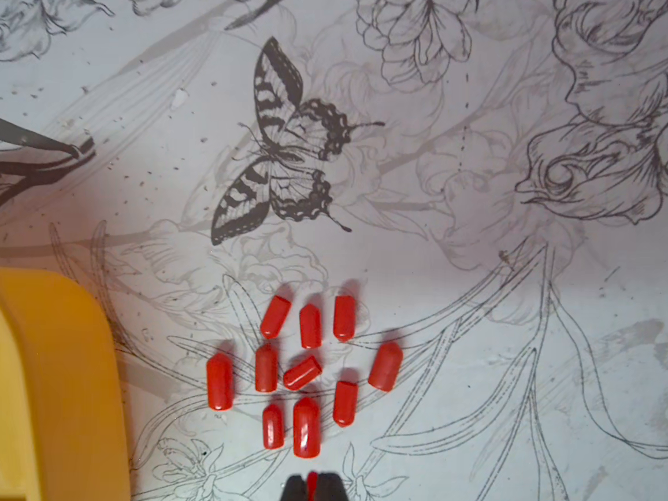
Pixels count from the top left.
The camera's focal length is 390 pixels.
distance camera to the spot at (14, 342) (inches): 5.0
depth to the spot at (653, 78) (inches): 6.4
the spot at (330, 444) depth estimate (inches): 6.9
range to the spot at (471, 312) (inches): 6.7
